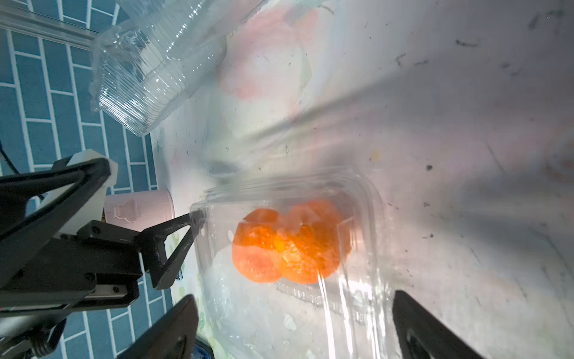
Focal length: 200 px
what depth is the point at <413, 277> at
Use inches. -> 5.1in
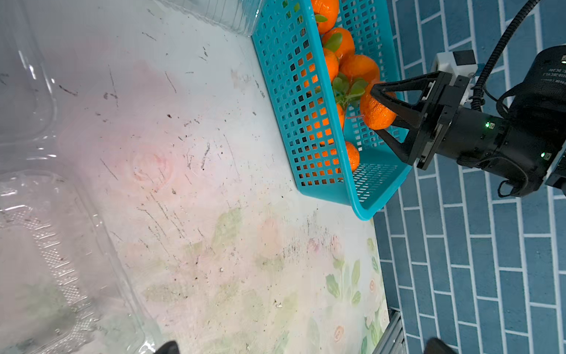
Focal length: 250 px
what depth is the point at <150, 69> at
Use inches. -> 9.4in
